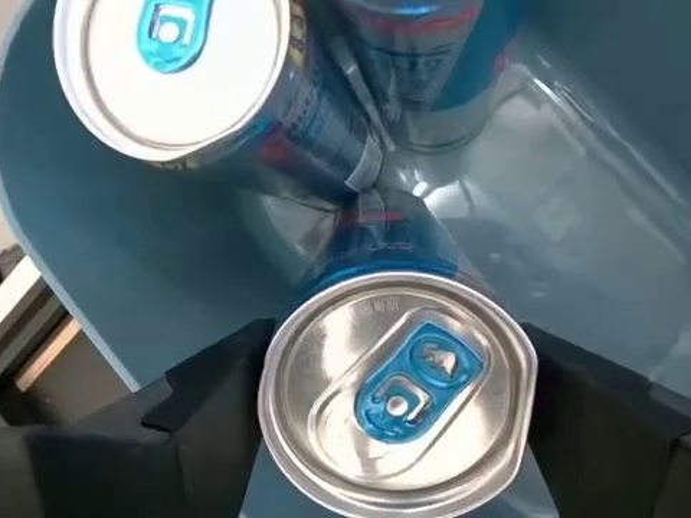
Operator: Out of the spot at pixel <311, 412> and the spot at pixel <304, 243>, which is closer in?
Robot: The spot at pixel <311, 412>
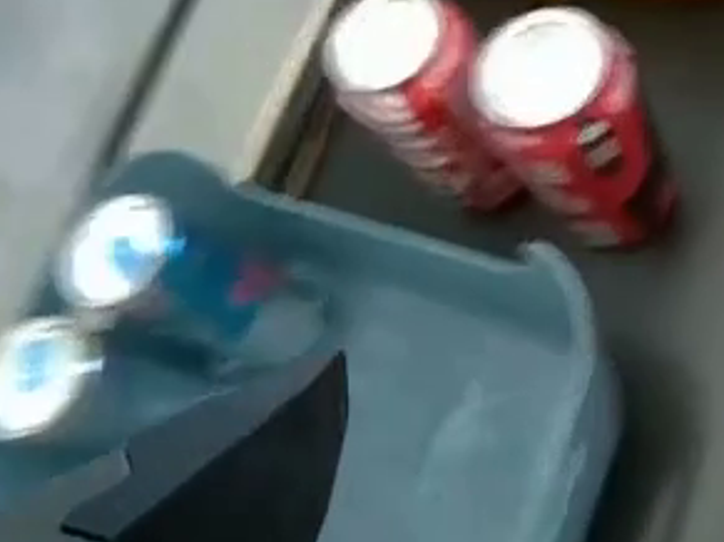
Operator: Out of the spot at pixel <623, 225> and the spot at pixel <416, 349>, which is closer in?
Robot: The spot at pixel <623, 225>
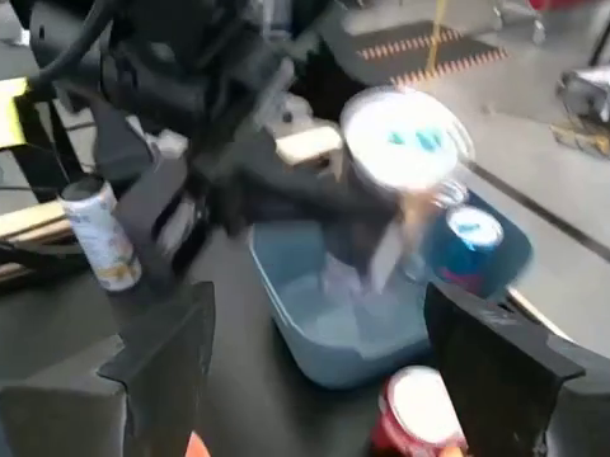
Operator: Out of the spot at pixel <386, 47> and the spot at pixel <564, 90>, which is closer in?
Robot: The spot at pixel <564, 90>
